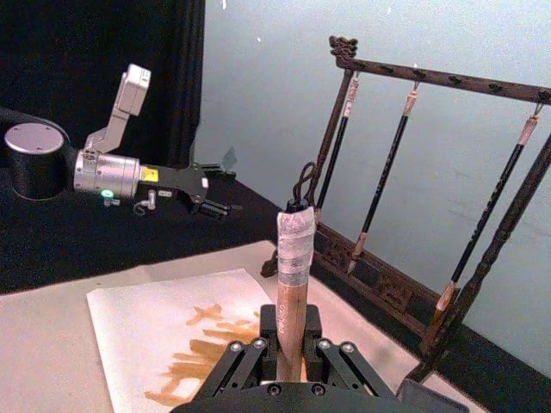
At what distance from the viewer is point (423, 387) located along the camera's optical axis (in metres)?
0.34

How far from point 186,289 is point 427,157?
437 millimetres

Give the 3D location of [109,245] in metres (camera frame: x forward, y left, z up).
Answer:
(0.543, 0.264, -0.063)

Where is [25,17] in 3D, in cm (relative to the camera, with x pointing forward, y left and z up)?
(79.7, 58.7, 44.8)

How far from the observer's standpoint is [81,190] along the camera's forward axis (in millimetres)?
438

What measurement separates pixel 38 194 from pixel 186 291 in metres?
0.22

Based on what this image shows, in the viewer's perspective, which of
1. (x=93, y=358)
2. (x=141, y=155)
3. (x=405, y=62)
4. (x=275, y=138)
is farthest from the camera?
(x=141, y=155)

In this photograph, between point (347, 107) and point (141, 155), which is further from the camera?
point (141, 155)

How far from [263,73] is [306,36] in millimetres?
155

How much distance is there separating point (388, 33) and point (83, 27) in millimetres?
764

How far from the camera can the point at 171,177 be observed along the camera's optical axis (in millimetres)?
487

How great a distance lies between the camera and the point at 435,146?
553mm

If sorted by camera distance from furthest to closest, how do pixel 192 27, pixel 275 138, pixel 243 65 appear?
pixel 192 27 → pixel 243 65 → pixel 275 138

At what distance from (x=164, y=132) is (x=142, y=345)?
848mm

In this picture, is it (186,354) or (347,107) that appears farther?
(347,107)

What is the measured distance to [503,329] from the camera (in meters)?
0.51

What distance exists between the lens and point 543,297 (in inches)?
18.26

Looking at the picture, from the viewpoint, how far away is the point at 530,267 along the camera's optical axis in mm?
472

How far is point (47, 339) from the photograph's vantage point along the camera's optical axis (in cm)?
35.9

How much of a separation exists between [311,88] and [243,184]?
336 millimetres

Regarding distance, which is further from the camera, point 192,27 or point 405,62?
point 192,27

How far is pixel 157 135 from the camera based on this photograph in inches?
42.76

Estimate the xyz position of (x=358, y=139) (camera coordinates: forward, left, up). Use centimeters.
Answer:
(66.1, -16.6, 13.1)
